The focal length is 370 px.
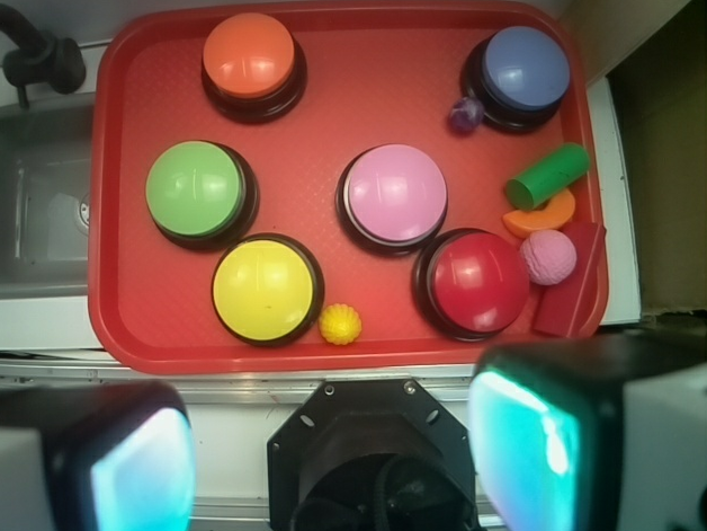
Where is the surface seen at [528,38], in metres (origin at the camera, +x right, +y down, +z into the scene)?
(0.141, -0.182, 0.291)

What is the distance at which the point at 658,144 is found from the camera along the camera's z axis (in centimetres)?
30.7

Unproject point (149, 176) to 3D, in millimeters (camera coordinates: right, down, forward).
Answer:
(-154, -68, 270)

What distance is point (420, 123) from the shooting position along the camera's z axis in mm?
316

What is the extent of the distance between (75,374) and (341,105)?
31.9cm

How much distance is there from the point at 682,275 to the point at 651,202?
0.228ft

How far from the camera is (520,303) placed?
0.905 ft

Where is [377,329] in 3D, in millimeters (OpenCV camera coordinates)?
(20, 52, 300)

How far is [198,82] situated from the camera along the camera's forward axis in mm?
308

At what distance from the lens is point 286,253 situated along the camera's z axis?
0.268 meters

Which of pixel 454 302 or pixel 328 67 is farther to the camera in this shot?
pixel 328 67

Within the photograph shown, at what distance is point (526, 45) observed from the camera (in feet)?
0.950

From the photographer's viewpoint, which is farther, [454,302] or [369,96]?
[369,96]

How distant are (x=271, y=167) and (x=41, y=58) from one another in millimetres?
217

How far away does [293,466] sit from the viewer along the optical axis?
0.878 ft

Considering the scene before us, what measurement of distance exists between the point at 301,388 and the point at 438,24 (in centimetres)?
33.3

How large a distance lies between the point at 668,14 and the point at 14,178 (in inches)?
20.91

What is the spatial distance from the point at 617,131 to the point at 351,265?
0.899 feet

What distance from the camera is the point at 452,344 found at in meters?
0.296

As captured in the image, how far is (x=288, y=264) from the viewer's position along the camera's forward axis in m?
0.266

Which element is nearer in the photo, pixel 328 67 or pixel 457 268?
pixel 457 268
